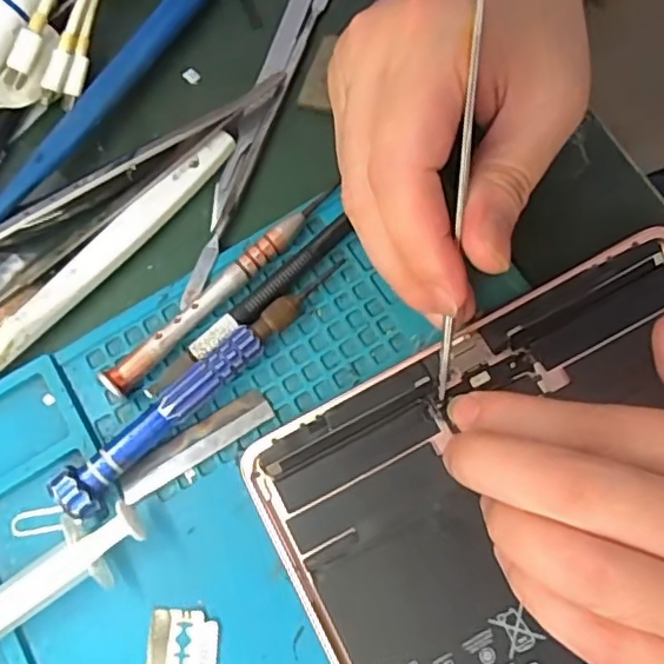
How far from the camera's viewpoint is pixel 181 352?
0.787 ft

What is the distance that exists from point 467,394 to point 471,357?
0.01m

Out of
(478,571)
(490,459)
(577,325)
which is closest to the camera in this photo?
(490,459)

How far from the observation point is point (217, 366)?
0.742 ft

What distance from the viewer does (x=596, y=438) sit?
188 millimetres

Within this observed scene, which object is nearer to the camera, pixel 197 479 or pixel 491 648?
pixel 491 648

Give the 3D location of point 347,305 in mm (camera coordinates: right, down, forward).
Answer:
(6, -10, 244)

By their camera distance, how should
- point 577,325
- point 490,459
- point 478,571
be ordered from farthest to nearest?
point 577,325 → point 478,571 → point 490,459

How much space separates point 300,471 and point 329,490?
0.01 metres

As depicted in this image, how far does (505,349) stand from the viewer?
231 mm

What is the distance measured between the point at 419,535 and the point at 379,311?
7.9cm

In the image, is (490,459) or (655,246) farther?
(655,246)

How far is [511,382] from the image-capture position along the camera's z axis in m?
0.23

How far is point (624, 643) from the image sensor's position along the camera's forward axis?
169 millimetres

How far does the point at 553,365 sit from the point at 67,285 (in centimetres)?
17.8

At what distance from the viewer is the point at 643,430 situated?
0.606 feet

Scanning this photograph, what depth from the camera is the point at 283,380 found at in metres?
0.24

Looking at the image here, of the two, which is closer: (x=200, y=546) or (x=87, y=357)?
(x=200, y=546)

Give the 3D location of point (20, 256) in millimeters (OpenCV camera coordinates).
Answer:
(-122, -30, 259)

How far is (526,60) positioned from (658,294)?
9.5 centimetres

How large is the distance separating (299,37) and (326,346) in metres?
0.14

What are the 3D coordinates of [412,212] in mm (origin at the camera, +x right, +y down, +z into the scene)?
(23, -34, 189)

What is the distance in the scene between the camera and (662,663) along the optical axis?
0.17 meters
